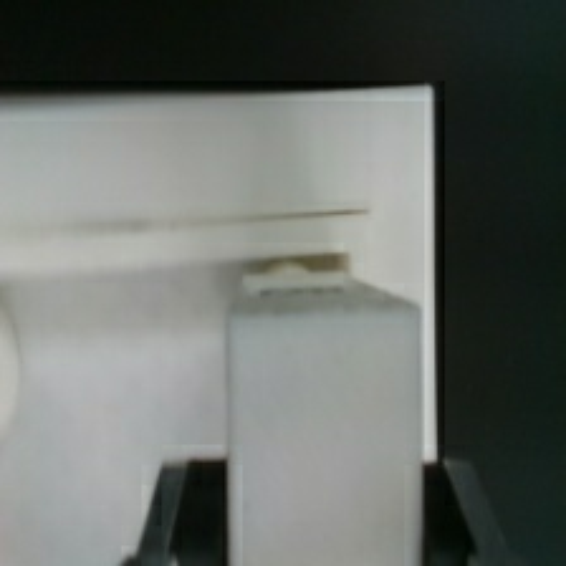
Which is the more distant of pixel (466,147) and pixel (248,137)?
pixel (466,147)
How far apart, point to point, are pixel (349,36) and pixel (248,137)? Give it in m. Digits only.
0.052
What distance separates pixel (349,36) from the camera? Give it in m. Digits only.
0.150
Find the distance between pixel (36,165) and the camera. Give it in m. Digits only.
0.120
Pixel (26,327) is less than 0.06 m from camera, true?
Nope
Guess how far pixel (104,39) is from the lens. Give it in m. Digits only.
0.145
